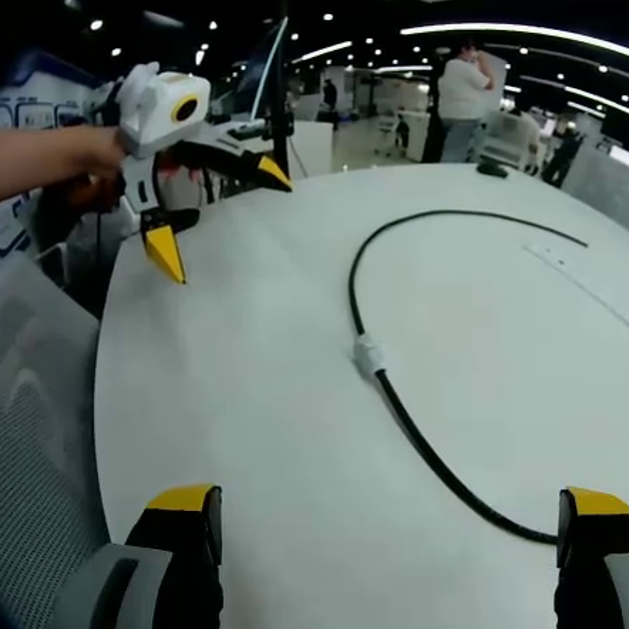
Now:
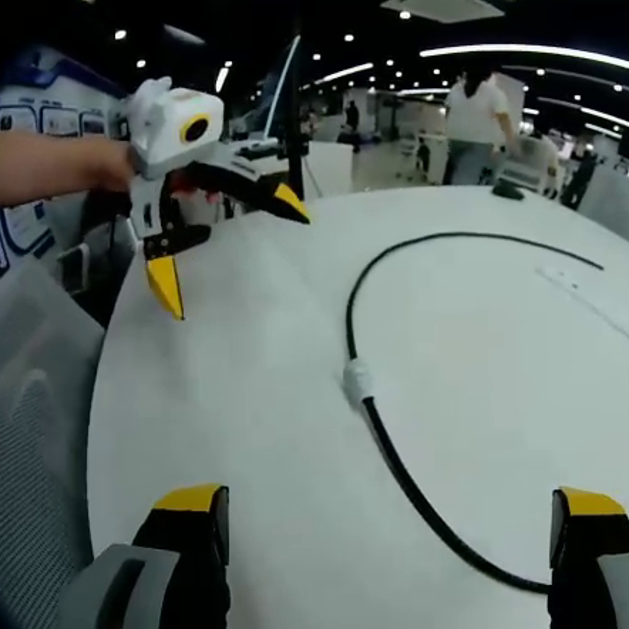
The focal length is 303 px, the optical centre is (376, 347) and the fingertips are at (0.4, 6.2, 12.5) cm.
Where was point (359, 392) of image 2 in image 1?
[371, 365]
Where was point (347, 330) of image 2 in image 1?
[352, 307]
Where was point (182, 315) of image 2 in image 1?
[184, 281]
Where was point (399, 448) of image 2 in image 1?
[412, 418]
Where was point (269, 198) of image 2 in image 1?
[255, 171]
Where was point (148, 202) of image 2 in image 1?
[141, 180]
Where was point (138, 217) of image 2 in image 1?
[133, 193]
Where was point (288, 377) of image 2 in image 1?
[296, 353]
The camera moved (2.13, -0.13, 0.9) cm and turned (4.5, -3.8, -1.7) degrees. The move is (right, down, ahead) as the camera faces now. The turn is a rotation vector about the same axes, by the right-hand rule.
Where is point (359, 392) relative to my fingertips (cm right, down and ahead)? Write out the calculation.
In image 1: (371, 365)
Lens distortion: small
Corrected for the turn = (371, 365) rotated by (-4.5, 3.8, 1.7) degrees = (390, 389)
Disparity in x = 390 − 359 = 31 px
Pixels from centre = 390 − 376 = 14 px
Depth = (focal length × move right − pixels from centre × move ahead) / disparity = (303 × 2.13 − 14 × 0.9) / 31 = (645.39 − 12.6) / 31 = 632.79 / 31 = 20.4 cm
Right of the camera = (x − centre x) × depth / focal length = (359 − 376) × 20.4 / 303 = -1.1 cm
Down from the camera = (y − centre y) × depth / focal length = (392 − 347) × 20.4 / 303 = 3.0 cm
From the fingertips = (right, down, depth) − fingertips = (-1.1, 3.0, 20.4) − (0.4, 6.2, 12.5) = (-1.5, -3.2, 7.9) cm
Would the fingertips close on that exact spot? no
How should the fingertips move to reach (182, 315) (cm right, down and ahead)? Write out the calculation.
In image 1: (184, 281)
Lens distortion: too large to triangulate
Depth ≈ 18.0 cm
Right of the camera ≈ -13.6 cm
Down from the camera ≈ -2.2 cm
From the fingertips = (right, down, depth) − fingertips = (-13.6, -2.2, 18.0) − (0.4, 6.2, 12.5) = (-14.0, -8.4, 5.5) cm
Would the fingertips close on that exact spot? no
